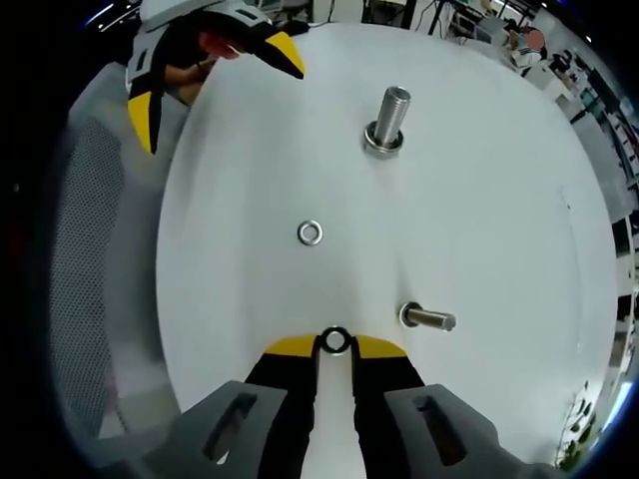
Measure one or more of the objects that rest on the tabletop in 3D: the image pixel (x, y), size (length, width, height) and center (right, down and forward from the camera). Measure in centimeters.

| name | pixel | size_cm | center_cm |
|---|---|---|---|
| silver metal bolt | [411, 314] | [1.7, 1.3, 6.2] | [6.4, 4.8, 11.4] |
| silver metal bolt | [383, 135] | [3.3, 2.5, 6.7] | [5.2, -9.0, 14.7] |

